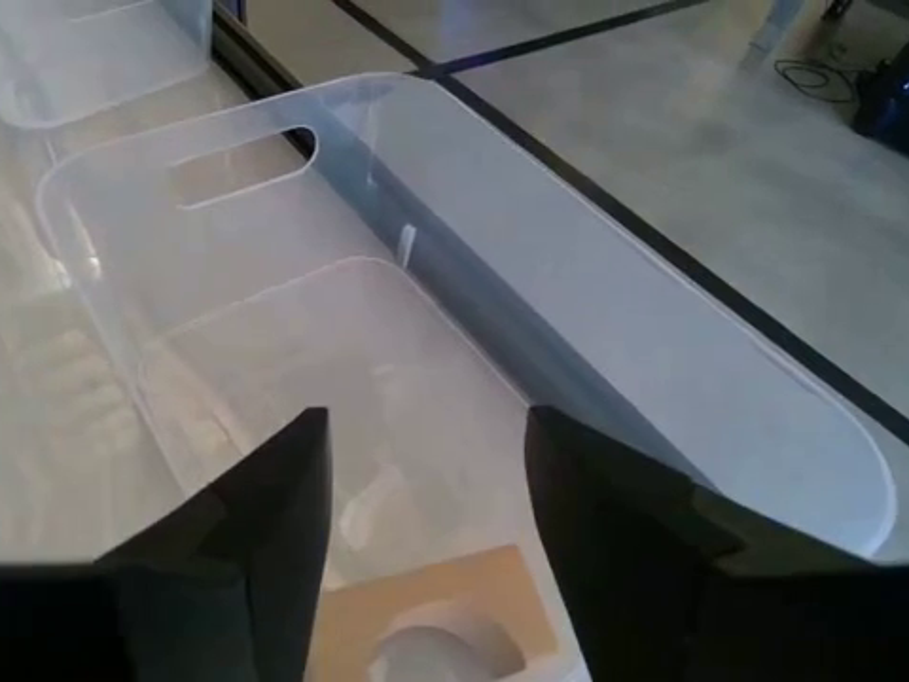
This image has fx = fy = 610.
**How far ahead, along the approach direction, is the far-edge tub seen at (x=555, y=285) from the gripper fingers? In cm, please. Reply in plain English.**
Estimated 12.0 cm.

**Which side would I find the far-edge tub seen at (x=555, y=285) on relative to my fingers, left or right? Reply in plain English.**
Right.

